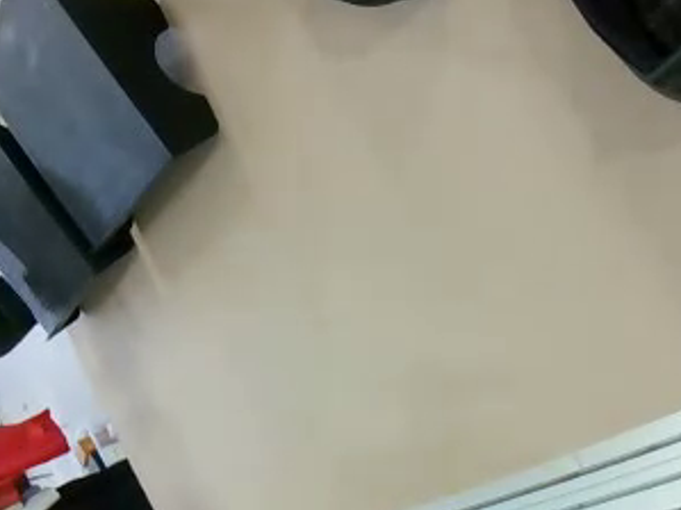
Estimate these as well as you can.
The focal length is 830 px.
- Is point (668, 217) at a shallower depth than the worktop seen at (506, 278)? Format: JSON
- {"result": true}
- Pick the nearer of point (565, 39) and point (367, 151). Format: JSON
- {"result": "point (565, 39)"}
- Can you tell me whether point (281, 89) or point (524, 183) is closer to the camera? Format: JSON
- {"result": "point (524, 183)"}
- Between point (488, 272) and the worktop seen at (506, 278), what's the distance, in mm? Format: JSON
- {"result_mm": 15}
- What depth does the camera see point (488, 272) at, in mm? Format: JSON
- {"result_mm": 553}
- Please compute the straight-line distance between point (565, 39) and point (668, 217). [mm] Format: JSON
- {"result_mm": 120}
